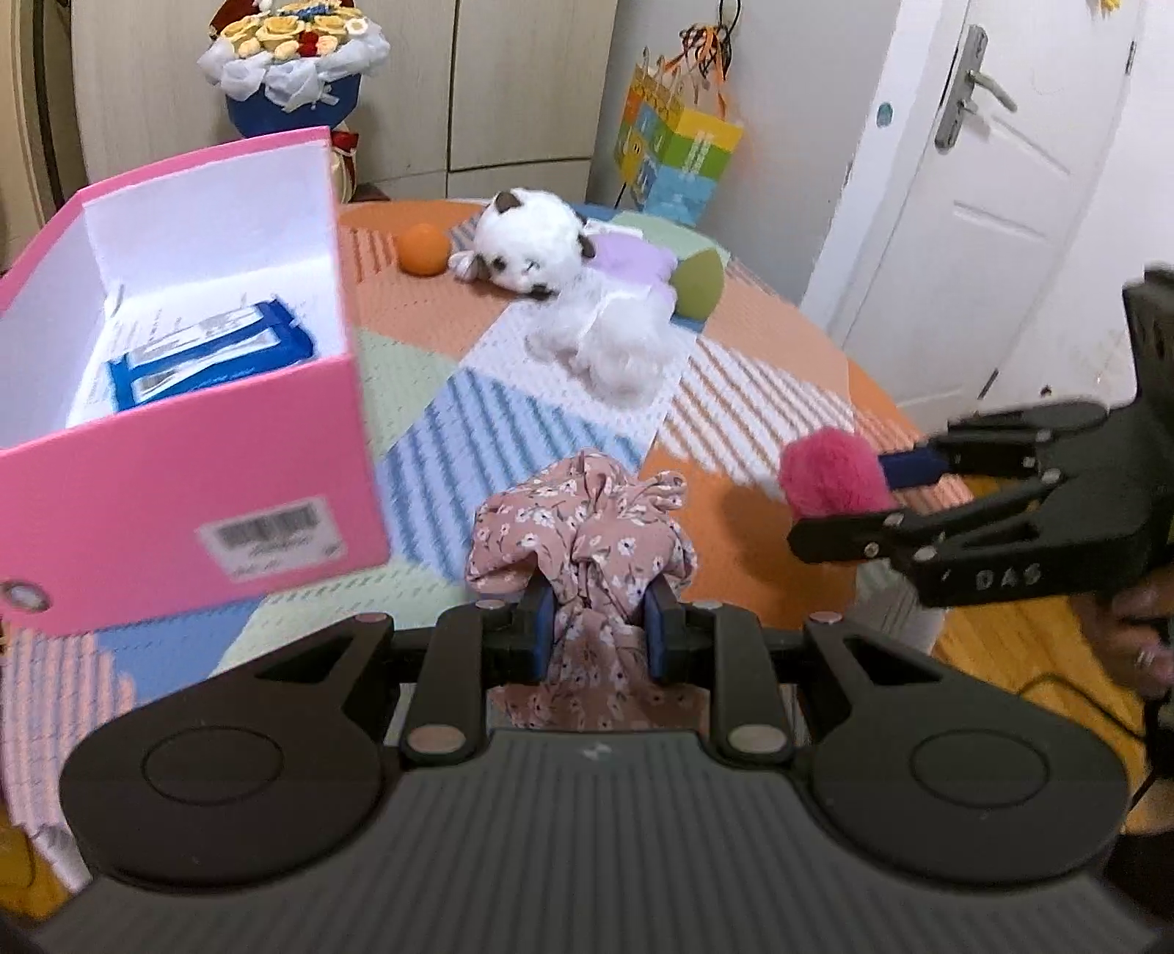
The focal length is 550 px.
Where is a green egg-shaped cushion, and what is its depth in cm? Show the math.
Position in the image: (698, 279)
Opposite edges: (692, 255), (707, 318)
Size in pixels = √((707 - 692)² + (318 - 255)²) = 65 px
Physical size ≈ 4.7 cm
Depth = focal length · physical size / size in pixels = 550 · 4.7 / 65 = 39.8 cm
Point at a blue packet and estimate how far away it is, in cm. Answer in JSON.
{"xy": [254, 339], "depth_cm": 26.5}
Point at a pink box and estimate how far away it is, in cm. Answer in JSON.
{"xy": [242, 488], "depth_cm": 14.7}
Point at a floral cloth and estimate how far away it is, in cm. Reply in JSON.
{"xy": [601, 534], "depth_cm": 13.4}
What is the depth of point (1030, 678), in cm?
90.0
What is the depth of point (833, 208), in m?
0.647
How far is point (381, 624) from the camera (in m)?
0.092
